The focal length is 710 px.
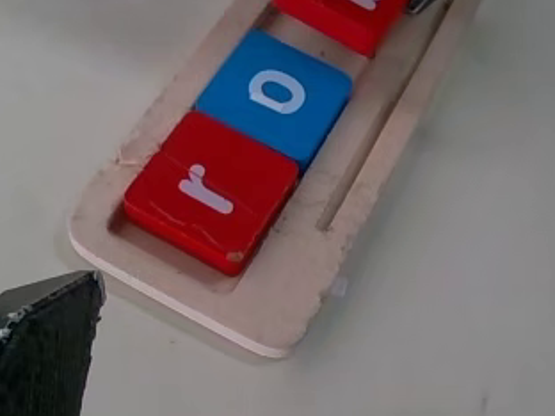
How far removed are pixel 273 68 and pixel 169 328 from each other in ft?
0.232

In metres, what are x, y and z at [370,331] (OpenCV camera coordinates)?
(0.021, 0.028, 0.157)

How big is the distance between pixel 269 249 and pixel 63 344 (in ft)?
0.252

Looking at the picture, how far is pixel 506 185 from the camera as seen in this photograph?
0.183 meters

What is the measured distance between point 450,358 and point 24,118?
0.114 meters

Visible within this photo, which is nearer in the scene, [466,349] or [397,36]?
[466,349]

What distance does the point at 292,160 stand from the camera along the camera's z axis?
16.6 cm

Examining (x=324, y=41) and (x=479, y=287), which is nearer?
(x=479, y=287)

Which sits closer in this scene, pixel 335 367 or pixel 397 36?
pixel 335 367

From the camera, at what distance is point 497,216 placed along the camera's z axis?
17.8 centimetres

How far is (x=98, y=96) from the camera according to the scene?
0.569 feet

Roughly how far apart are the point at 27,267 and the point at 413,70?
0.370ft

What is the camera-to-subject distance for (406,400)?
151 millimetres

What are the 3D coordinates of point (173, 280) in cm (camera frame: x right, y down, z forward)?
(-2.2, 1.6, 15.1)

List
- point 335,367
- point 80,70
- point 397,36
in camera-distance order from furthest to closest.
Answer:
point 397,36
point 80,70
point 335,367

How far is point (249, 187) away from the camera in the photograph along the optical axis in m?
0.160

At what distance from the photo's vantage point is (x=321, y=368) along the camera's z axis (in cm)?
15.1

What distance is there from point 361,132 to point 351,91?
0.011 m

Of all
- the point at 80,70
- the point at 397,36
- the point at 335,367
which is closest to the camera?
the point at 335,367

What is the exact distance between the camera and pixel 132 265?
151mm

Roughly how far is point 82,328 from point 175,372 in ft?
0.178

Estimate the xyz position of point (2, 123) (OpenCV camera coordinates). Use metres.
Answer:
(-0.064, -0.020, 0.165)

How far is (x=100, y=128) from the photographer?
0.554 feet
